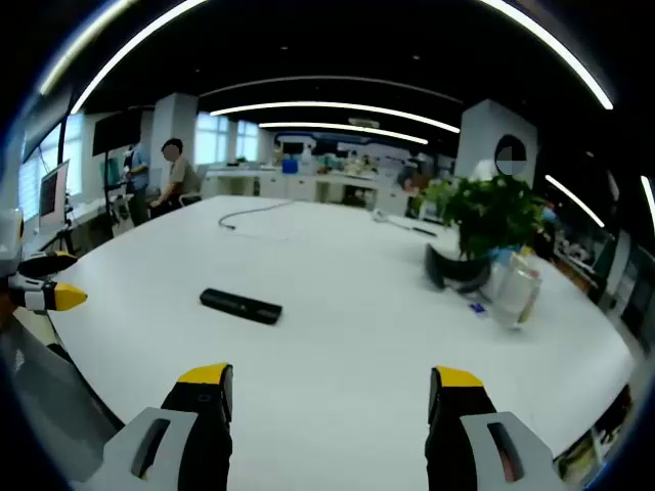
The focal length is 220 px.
> what is distance of the spot at x=199, y=183 to the camera
Around 1.92 m
> I want the one farther from the camera, the spot at x=306, y=102 or the spot at x=493, y=138.
The spot at x=306, y=102
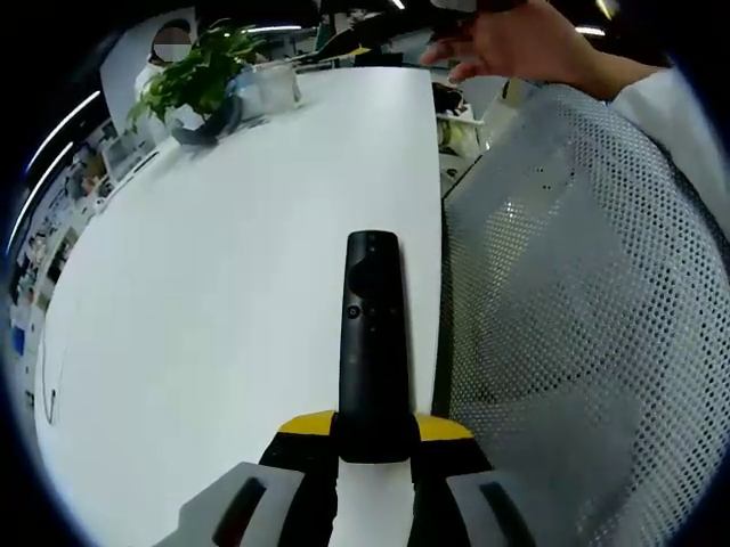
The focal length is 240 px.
> what is distance of the spot at x=342, y=367 to the camera
Around 0.12 m
> I want the one farther from the camera, the spot at x=390, y=145 or the spot at x=245, y=250.
The spot at x=390, y=145
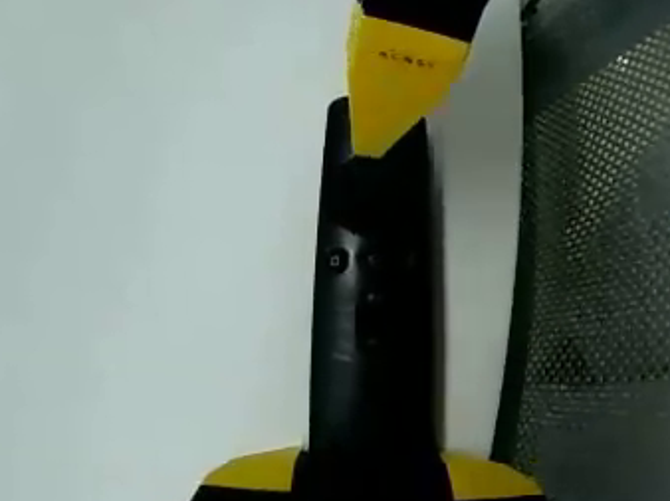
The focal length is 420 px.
> what is distance of the spot at x=554, y=6 to the camera
Around 0.16 m
> I want the one farther from the camera, the spot at x=46, y=327 or the spot at x=149, y=100.
The spot at x=149, y=100
